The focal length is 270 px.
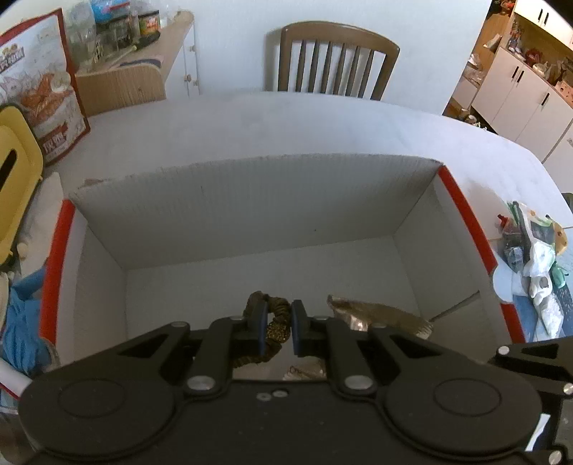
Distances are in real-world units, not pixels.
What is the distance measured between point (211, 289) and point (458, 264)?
201 mm

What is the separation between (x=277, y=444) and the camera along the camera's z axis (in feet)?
0.14

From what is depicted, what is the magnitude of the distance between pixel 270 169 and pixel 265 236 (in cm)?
7.1

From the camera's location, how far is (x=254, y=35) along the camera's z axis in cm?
76.1

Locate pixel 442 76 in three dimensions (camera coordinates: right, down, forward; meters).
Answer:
(0.804, -0.837, 0.953)

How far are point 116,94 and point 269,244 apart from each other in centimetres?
38.6

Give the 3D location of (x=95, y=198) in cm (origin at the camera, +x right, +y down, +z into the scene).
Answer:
(-11.9, -2.9, 13.8)

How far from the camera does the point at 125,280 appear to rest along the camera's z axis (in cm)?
21.1

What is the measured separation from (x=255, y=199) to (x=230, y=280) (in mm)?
80

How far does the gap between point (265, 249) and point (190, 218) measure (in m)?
0.08

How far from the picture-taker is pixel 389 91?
1.05 metres

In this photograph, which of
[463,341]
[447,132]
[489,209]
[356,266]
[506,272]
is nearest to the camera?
[463,341]

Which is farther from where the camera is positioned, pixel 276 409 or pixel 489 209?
pixel 489 209

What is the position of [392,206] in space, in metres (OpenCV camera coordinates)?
(0.097, -0.032, 0.217)

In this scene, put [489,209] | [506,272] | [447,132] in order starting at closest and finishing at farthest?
1. [506,272]
2. [489,209]
3. [447,132]

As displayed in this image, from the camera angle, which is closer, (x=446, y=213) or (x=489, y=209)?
(x=446, y=213)

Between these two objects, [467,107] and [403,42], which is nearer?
[403,42]

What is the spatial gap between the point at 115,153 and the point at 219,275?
0.24 meters

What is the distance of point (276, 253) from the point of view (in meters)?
0.24

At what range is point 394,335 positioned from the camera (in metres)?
0.09

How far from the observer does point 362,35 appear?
697 millimetres

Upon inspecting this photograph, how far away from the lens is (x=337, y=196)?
0.639 ft

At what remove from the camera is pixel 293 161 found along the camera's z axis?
161 millimetres
